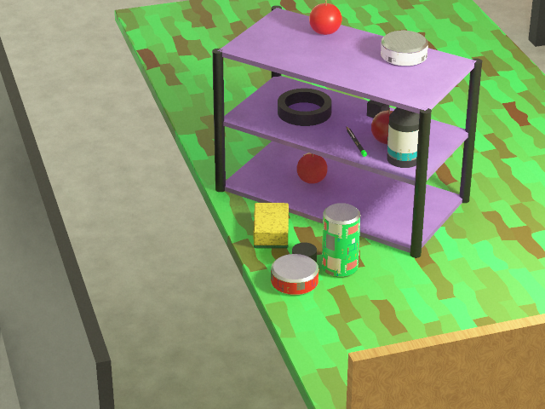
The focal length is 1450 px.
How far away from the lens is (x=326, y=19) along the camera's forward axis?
106.46 inches

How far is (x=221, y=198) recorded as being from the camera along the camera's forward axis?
9.277 feet

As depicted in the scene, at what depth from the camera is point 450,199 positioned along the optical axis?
2809mm

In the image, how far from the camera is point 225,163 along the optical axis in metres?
2.82

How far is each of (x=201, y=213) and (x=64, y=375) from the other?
199.0 cm

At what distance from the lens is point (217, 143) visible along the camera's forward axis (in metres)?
2.79

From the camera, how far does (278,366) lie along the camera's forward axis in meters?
3.73

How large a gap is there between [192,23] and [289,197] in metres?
0.80

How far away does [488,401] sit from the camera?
216.3 cm

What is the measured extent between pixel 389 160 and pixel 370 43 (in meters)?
0.23

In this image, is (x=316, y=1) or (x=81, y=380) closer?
(x=81, y=380)

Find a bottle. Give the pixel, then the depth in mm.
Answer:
(403, 138), 2593 mm

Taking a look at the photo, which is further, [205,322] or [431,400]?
[205,322]

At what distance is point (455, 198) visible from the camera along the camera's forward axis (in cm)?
281.2

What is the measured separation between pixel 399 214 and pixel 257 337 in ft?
3.77

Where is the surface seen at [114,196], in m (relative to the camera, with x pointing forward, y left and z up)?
(4.393, 0.478, 0.024)

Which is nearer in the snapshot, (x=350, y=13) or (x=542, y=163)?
(x=542, y=163)

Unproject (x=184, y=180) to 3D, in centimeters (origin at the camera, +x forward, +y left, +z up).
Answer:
(446.9, 27.1, 7.5)
